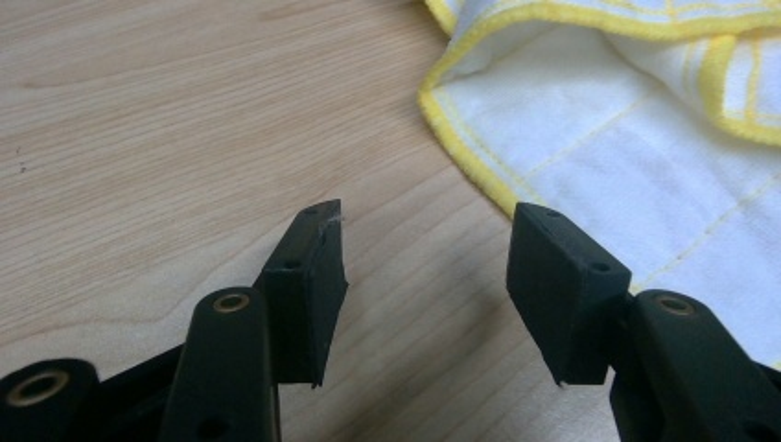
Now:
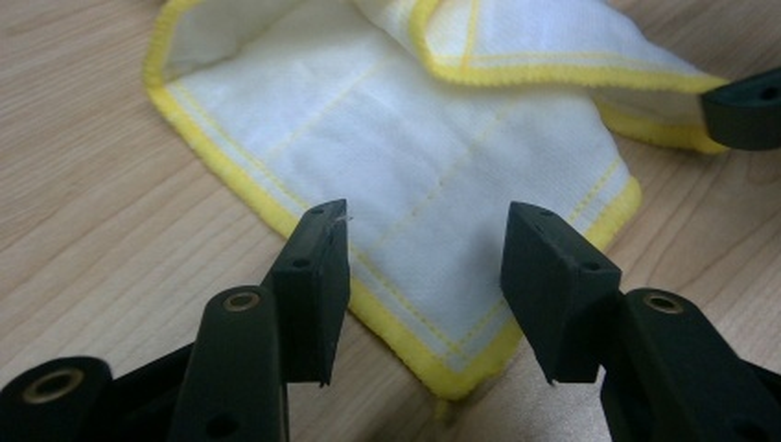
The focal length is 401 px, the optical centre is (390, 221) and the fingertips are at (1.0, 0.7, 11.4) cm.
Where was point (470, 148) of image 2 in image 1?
[741, 202]
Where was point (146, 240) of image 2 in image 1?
[414, 236]
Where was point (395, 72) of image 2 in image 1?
[659, 114]
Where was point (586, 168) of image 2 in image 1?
out of view
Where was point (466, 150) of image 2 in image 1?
[736, 203]
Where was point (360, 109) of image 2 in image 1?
[624, 145]
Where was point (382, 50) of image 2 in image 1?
[640, 90]
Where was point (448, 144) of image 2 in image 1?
[717, 194]
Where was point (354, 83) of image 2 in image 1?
[613, 118]
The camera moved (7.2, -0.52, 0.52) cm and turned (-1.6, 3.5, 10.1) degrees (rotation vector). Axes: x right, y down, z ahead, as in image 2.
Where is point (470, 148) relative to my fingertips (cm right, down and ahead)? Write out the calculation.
In image 1: (741, 202)
Lens distortion: small
With the camera's turn undone = (741, 202) rotated by (1.6, -3.5, -10.1) degrees = (692, 136)
Shift in x = 692 - 470 = 222 px
Pixels from centre = 692 - 390 = 302 px
Depth = (focal length × move right - pixels from centre × move ahead) / shift = (401 × 7.2 - 302 × 0.52) / 222 = (2887.2 - 157.04) / 222 = 2730.16 / 222 = 12.3 cm
Right of the camera = (x - centre x) × depth / focal length = (470 - 390) × 12.3 / 401 = 2.5 cm
Down from the camera = (y - centre y) × depth / focal length = (148 - 221) × 12.3 / 401 = -2.2 cm
Offset = (right, down, depth) - fingertips = (2.5, -2.2, 12.3) - (1.0, 0.7, 11.4) = (1.5, -2.9, 0.9) cm
Is that point where the fingertips would close? no
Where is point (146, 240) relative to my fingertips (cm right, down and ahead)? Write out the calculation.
In image 1: (414, 236)
Lens distortion: small
With the camera's turn undone = (414, 236) rotated by (1.6, -3.5, -10.1) degrees = (391, 223)
Shift in x = 391 - 146 = 245 px
Pixels from centre = 391 - 390 = 1 px
Depth = (focal length × move right - pixels from centre × move ahead) / shift = (401 × 7.2 - 1 × 0.52) / 245 = (2887.2 - 0.52) / 245 = 2886.68 / 245 = 11.8 cm
Right of the camera = (x - centre x) × depth / focal length = (146 - 390) × 11.8 / 401 = -7.2 cm
Down from the camera = (y - centre y) × depth / focal length = (240 - 221) × 11.8 / 401 = 0.6 cm
Offset = (right, down, depth) - fingertips = (-7.2, 0.6, 11.8) - (1.0, 0.7, 11.4) = (-8.2, -0.1, 0.4) cm
Is that point where the fingertips would close? no
